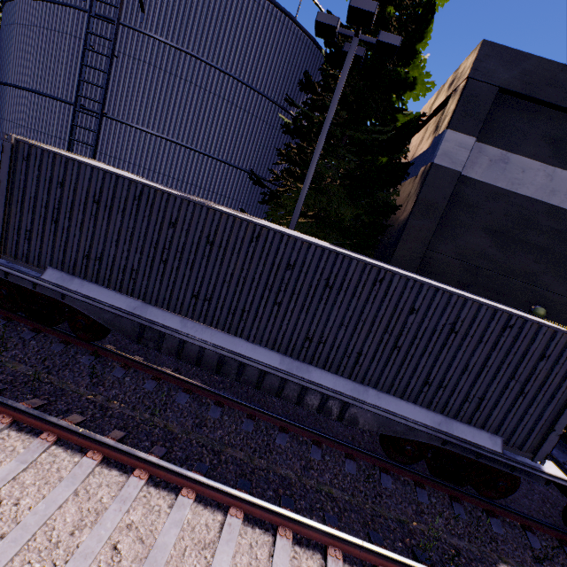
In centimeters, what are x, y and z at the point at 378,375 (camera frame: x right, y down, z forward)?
(194, 187, 577)

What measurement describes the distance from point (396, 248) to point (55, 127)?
44.5 ft

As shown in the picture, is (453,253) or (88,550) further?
(453,253)

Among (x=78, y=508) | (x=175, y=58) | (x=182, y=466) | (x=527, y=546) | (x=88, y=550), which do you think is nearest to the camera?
(x=88, y=550)

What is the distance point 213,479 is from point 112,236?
5007mm

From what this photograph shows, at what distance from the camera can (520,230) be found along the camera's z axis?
920 cm

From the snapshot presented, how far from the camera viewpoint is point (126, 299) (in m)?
6.05

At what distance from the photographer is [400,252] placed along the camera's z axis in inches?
376

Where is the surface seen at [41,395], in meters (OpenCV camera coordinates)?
(-4.43, 2.05, 5.19)

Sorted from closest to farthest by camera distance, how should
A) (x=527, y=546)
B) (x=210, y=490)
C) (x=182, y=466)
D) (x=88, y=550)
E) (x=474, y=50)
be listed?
(x=88, y=550)
(x=210, y=490)
(x=182, y=466)
(x=527, y=546)
(x=474, y=50)

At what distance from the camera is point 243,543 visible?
3.94 metres

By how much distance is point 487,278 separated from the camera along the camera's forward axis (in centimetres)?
958

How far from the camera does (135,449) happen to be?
14.5 feet

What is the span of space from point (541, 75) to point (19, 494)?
14.6 metres

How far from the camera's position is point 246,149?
12.4 meters

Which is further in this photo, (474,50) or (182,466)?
(474,50)

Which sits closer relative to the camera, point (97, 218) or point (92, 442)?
point (92, 442)

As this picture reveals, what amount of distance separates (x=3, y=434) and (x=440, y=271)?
1135 cm

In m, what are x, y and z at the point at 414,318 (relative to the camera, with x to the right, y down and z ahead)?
(2.51, 0.67, 5.45)

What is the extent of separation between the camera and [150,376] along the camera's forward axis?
650 centimetres

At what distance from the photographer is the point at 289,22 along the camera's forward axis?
11461 mm

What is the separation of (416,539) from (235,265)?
19.5ft

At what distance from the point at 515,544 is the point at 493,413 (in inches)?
101
